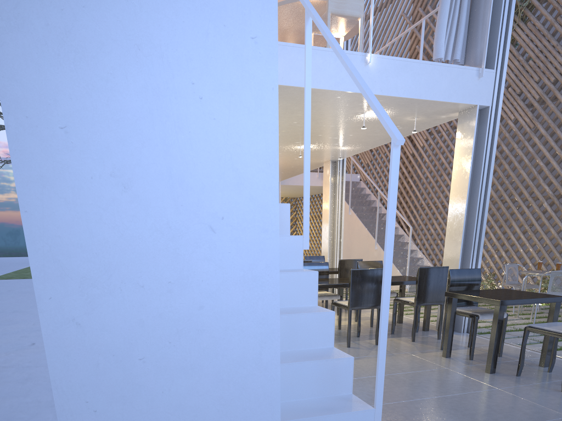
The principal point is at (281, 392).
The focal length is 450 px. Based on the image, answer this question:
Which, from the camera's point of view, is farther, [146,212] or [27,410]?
[27,410]

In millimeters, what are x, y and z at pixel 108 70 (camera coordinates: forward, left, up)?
(308, 117, 219)

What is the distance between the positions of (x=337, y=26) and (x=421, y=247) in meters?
3.37

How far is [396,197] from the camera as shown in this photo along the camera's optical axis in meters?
0.88

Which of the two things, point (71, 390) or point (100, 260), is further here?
point (71, 390)

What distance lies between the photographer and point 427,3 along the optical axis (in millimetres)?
4882

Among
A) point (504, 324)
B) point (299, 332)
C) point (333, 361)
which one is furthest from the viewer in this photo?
point (504, 324)

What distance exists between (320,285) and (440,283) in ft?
2.19

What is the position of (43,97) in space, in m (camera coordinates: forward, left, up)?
(0.30, 0.16, 0.20)

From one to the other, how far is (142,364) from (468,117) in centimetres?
278

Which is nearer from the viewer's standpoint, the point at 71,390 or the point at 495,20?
the point at 71,390

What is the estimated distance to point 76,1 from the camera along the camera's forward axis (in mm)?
291

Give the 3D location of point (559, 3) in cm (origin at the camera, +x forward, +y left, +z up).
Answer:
(361, -223, 311)

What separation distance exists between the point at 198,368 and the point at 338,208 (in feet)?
13.8

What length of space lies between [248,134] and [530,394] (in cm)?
169

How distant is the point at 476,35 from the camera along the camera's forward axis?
2.34 meters

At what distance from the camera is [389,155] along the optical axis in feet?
18.5

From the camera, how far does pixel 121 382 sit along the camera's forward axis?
0.37 meters

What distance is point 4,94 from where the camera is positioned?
0.29 m

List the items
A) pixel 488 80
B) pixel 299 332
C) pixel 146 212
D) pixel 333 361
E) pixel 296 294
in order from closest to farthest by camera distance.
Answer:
pixel 146 212, pixel 333 361, pixel 299 332, pixel 296 294, pixel 488 80

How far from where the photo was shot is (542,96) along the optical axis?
3833mm

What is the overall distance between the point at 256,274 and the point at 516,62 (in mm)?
5045

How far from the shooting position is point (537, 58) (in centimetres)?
383
